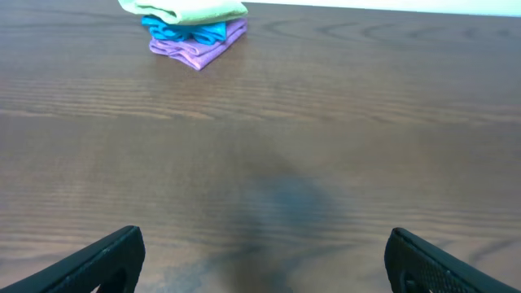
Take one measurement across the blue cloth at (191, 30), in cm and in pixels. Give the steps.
Actual size ≈ 12.1 cm
Edge pixels: (148, 27), (225, 34)
Size in the image = √((225 - 148)² + (34 - 27)²) = 77 px
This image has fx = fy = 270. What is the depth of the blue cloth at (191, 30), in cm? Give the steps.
Depth = focal length · actual size / size in the image = 270 · 12.1 / 77 = 42.4 cm
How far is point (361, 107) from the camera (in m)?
0.421
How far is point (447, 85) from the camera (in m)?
0.468
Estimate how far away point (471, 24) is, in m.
0.597
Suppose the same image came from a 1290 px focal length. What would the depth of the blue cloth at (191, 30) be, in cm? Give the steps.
Depth = focal length · actual size / size in the image = 1290 · 12.1 / 77 = 202.7 cm
